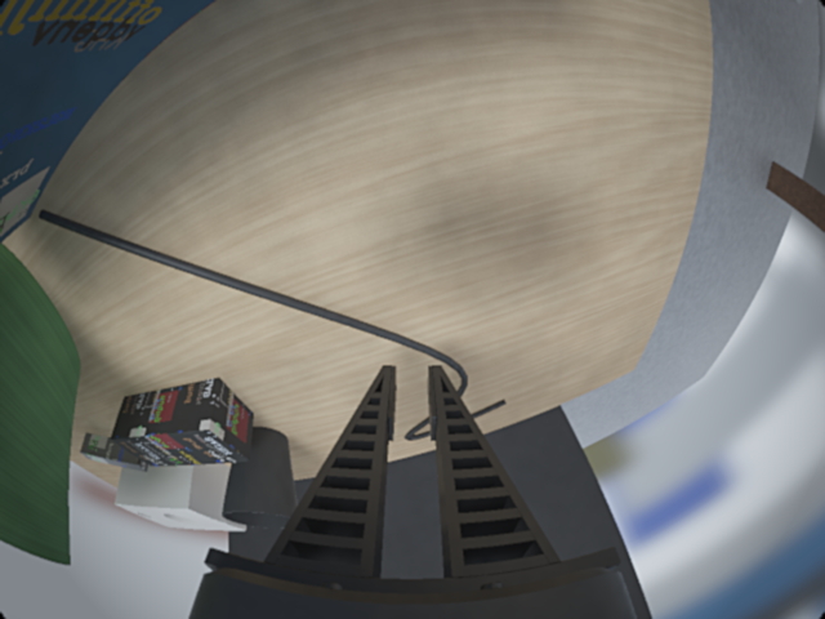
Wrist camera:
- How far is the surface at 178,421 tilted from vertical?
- Approximately 0°.
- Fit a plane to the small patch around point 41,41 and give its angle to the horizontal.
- Approximately 90°.
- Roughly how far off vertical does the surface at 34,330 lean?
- Approximately 15°.
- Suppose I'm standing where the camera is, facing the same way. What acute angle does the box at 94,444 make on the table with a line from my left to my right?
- Approximately 10°.
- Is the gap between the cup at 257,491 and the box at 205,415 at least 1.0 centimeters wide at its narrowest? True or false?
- True.
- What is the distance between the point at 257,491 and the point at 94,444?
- Approximately 22.7 centimeters.
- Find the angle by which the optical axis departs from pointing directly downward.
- Approximately 43°.
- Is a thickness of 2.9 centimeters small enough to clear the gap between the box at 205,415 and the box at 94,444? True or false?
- True.
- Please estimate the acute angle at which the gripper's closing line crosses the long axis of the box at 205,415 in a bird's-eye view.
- Approximately 8°.
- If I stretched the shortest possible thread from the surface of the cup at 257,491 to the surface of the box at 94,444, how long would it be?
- Approximately 11.8 centimeters.
